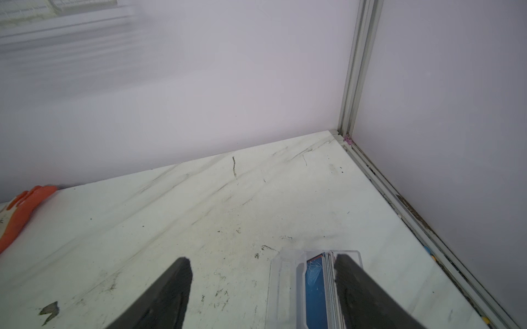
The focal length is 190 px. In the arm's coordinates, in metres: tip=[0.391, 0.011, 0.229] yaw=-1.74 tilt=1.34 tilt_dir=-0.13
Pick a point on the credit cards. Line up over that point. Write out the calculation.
Credit cards: pixel (315, 291)
Going straight down, the gripper lands: below the image
Error right in the image: about 0.046 m
Error up in the image: about 0.038 m
Image right, in the arm's axes = (cos(yaw), sin(yaw)) = (cos(-1.74), sin(-1.74)) = (-0.168, -0.986)
Image up, in the arm's axes = (-sin(yaw), cos(yaw)) = (0.986, -0.168)
Move = error right * image right + error up * image up = 0.046 * (-0.168, -0.986) + 0.038 * (0.986, -0.168) = (0.030, -0.052) m
Goal = tip + move = (0.391, 0.011) + (0.030, -0.052) = (0.421, -0.041) m
Length of the move = sqrt(0.030^2 + (-0.052)^2) = 0.060 m
Lined up before moving (within 0.02 m)? 0.060 >= 0.02, so no
